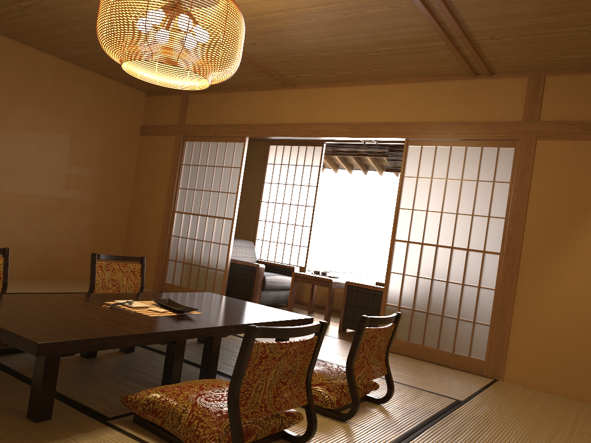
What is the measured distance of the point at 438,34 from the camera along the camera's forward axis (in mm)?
3725

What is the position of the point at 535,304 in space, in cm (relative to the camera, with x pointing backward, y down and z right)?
(-398, 56, 187)

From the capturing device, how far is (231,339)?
13.6 ft

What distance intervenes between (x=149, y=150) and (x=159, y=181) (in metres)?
0.47

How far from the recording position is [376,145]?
678 centimetres

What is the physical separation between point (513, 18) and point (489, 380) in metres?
2.64

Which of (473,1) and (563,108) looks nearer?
(473,1)

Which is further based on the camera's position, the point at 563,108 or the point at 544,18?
the point at 563,108

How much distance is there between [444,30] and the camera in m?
3.63

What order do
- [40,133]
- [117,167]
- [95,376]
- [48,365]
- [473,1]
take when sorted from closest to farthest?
[48,365] → [95,376] → [473,1] → [40,133] → [117,167]

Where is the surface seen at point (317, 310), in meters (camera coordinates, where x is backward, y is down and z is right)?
(-6.70, 1.03, 0.28)

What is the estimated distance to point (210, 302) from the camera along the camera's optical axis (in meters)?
3.56

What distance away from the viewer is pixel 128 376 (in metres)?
2.81

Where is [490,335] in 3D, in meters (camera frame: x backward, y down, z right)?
(-4.15, 0.85, 1.58)

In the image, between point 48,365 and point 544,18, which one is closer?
point 48,365

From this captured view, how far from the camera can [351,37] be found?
4.00 m

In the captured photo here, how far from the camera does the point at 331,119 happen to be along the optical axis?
515cm

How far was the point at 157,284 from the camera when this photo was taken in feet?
20.7

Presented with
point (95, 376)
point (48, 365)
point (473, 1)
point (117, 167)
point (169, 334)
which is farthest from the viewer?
point (117, 167)

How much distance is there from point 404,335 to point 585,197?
3.55 meters

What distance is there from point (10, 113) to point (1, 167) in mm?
570

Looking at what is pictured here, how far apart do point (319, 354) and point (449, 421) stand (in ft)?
4.56

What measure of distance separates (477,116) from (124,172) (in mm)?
4389
